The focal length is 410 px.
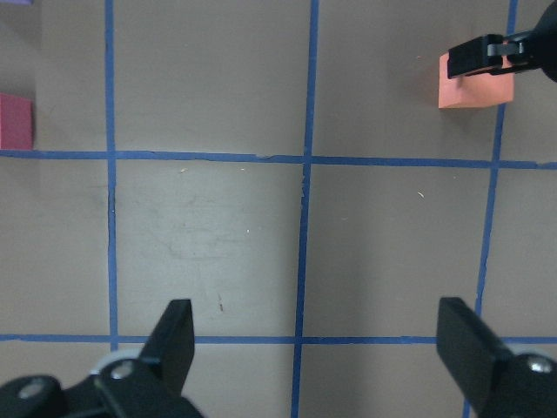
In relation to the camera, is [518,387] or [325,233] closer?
[518,387]

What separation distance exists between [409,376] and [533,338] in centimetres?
17.8

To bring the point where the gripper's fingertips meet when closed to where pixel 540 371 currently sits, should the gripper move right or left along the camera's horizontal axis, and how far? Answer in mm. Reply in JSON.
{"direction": "right", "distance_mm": 48}

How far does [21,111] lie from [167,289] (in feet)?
0.880

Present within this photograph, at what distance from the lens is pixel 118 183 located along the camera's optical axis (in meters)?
0.499

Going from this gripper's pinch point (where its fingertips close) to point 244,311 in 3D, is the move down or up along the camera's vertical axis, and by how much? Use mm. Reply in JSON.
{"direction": "down", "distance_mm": 96}

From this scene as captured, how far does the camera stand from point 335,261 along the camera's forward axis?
0.526 metres

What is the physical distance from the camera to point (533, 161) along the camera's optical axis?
1.707 feet

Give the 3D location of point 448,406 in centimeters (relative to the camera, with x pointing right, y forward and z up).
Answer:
(22.7, 56.5, -27.7)

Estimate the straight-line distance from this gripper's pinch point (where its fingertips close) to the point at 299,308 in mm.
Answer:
385

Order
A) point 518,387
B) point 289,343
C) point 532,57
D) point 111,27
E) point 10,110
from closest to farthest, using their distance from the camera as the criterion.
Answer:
1. point 518,387
2. point 532,57
3. point 10,110
4. point 111,27
5. point 289,343

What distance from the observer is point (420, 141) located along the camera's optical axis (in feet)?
1.671

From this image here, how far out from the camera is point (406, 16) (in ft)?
1.597

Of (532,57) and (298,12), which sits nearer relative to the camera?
(532,57)

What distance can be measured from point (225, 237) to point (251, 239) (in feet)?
0.105

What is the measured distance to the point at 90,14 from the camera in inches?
18.48

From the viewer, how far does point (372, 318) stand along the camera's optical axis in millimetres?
540

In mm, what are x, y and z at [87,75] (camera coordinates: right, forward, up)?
(-234, 479, 156)

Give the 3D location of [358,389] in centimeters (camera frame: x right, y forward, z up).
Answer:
(9.8, 55.4, -24.8)

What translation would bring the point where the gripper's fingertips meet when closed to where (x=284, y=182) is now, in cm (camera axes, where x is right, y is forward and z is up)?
(-1.3, 34.9, 7.0)

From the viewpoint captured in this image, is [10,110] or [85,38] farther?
[85,38]

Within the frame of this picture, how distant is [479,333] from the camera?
0.116m

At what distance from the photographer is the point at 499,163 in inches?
20.41

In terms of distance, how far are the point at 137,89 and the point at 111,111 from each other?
0.136 ft

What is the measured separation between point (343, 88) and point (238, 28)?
0.143 m

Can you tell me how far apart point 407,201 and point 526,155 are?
162 millimetres

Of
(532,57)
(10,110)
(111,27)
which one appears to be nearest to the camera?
(532,57)
